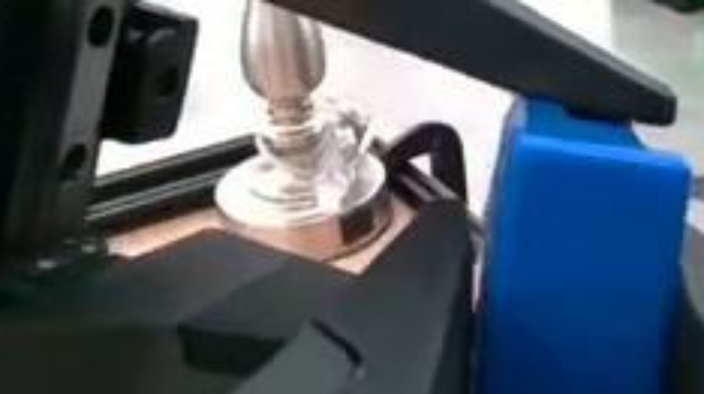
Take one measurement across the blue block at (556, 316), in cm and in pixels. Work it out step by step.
True size ≈ 1.6 cm
Opposite edges: (480, 308), (668, 330)
Apparent size = √((668 - 480)² + (330 - 308)²) = 189 px
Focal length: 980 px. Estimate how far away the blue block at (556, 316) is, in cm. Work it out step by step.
Distance = focal length × true size / apparent size = 980 × 1.6 / 189 = 8.3 cm
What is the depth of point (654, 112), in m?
0.116
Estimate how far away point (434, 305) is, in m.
0.079
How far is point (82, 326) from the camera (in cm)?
12.0
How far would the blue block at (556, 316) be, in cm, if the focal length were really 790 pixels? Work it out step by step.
Distance = focal length × true size / apparent size = 790 × 1.6 / 189 = 6.7 cm
